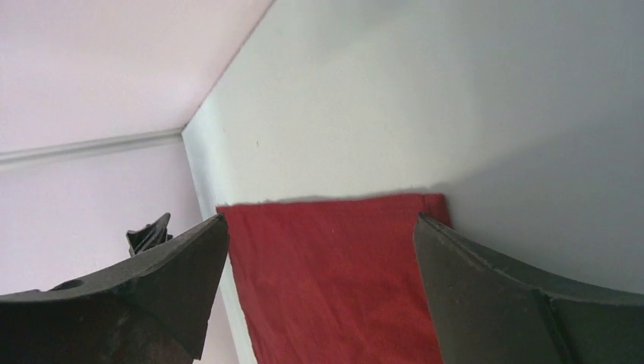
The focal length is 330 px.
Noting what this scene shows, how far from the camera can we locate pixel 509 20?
0.321 ft

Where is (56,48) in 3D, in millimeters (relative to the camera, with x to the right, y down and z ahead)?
(-200, -100, 242)

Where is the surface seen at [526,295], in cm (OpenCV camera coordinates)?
(4.2, 2.4, 6.8)

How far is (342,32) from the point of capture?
0.550 feet

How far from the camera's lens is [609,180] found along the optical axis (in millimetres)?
86

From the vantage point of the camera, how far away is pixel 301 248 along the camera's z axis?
0.915ft

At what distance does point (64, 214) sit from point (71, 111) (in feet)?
1.271

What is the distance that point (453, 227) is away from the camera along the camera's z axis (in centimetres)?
13.4

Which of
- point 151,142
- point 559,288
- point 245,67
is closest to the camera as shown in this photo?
point 559,288

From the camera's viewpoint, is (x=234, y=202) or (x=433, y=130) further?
(x=234, y=202)

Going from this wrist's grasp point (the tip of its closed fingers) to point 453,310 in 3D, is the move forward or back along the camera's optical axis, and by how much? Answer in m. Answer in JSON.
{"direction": "back", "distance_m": 0.044}

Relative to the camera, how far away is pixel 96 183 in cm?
73.3

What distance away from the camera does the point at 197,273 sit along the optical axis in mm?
112

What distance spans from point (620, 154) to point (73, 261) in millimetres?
908

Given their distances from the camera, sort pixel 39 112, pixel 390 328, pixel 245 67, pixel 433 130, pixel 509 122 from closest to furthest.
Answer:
1. pixel 509 122
2. pixel 433 130
3. pixel 390 328
4. pixel 245 67
5. pixel 39 112

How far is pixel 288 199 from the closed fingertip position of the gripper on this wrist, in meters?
0.137

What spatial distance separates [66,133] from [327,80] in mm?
609

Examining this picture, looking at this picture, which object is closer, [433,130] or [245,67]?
[433,130]

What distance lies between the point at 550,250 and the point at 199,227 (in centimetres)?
12.0

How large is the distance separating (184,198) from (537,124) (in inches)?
33.12

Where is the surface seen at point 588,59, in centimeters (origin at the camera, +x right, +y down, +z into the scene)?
(6.8, -3.2, 8.4)

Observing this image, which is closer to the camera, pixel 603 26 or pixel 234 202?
pixel 603 26

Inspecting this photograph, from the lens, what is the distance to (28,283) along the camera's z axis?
2.214 ft

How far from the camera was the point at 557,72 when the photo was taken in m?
0.090

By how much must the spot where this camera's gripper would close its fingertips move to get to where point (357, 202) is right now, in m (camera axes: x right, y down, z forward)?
(0.020, -0.005, 0.041)

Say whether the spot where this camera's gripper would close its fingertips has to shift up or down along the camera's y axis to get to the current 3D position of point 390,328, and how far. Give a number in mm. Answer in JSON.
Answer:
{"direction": "down", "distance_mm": 69}

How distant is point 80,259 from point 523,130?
884mm
